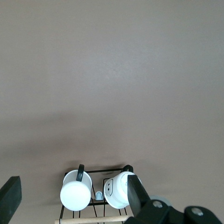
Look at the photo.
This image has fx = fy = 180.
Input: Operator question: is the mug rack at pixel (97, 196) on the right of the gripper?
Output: yes
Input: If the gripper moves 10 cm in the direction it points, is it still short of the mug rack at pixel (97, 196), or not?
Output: yes
